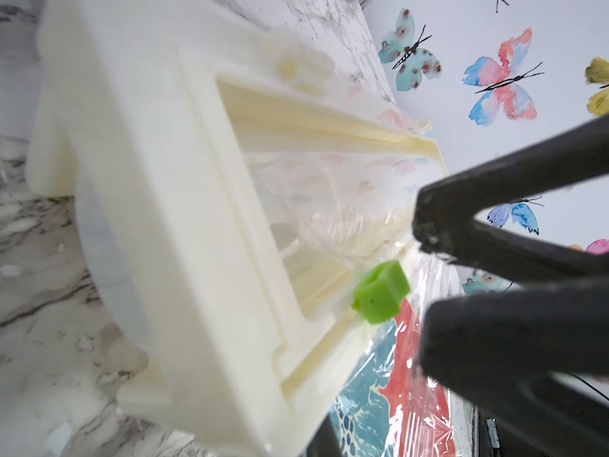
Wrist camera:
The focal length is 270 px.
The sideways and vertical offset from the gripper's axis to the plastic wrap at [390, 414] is 7.2 centimeters right and 12.1 centimeters down.
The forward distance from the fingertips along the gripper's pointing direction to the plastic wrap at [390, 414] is 7.7 centimeters.
